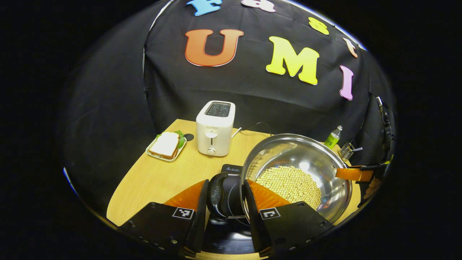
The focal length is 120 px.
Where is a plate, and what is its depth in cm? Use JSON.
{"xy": [178, 152], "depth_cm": 37.1}
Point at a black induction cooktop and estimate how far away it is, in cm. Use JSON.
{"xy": [231, 168], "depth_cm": 31.4}
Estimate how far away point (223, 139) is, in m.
0.360
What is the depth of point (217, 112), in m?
0.385
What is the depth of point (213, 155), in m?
0.407
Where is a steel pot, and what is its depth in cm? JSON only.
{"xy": [299, 153], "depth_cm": 22.7}
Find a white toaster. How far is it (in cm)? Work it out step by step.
Position in the image: (214, 128)
Edges: (196, 126), (232, 130)
Size in pixels = √((232 - 196)² + (130 - 126)²) = 36 px
Physical size ≈ 11.0 cm
Distance from the camera = focal length × physical size / size in pixels = 120 × 11.0 / 36 = 36.7 cm
